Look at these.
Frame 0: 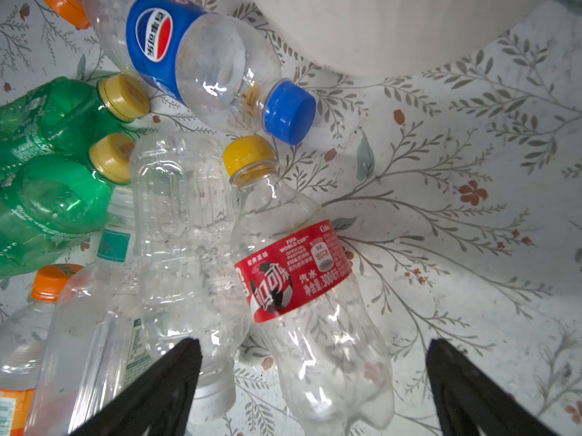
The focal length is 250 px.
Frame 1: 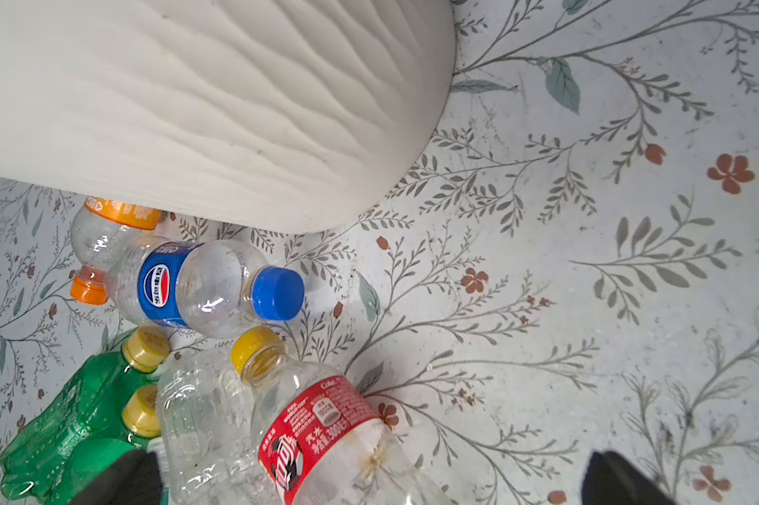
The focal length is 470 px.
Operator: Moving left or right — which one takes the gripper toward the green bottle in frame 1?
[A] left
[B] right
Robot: [A]
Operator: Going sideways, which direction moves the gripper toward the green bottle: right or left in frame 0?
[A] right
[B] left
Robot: [B]
